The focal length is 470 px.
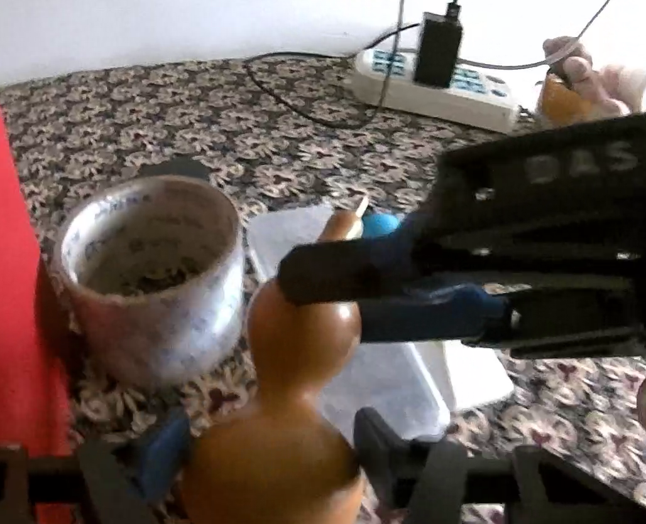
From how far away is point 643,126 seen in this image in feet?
0.206

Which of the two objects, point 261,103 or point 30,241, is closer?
point 30,241

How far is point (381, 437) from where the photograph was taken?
0.112 metres

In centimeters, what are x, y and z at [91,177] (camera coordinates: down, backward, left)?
(-6.3, -30.0, 16.3)

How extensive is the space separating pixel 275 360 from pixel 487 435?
129 mm

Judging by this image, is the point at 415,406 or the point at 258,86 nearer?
the point at 415,406

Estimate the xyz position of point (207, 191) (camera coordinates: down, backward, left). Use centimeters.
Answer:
(-3.2, -20.6, 5.2)

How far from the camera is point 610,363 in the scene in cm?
23.9

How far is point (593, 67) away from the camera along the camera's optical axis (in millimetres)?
443

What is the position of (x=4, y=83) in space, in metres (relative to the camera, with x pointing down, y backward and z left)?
(-0.219, -0.423, 0.362)

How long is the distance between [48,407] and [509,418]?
20.6 centimetres

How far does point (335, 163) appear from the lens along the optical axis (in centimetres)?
34.3

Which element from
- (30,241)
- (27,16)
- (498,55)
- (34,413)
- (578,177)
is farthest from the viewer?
(498,55)

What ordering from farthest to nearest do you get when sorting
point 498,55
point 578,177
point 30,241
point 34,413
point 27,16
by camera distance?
point 498,55 → point 27,16 → point 30,241 → point 34,413 → point 578,177

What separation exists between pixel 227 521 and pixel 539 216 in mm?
111

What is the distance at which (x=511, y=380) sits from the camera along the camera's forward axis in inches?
8.74

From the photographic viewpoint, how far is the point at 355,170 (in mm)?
342

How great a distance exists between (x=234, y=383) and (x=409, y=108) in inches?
12.57

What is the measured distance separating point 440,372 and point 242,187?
0.590ft

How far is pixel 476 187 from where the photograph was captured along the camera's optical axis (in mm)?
85

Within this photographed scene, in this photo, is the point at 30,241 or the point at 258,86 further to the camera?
the point at 258,86

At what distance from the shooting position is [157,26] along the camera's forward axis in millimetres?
447

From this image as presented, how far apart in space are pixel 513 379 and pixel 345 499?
0.138m
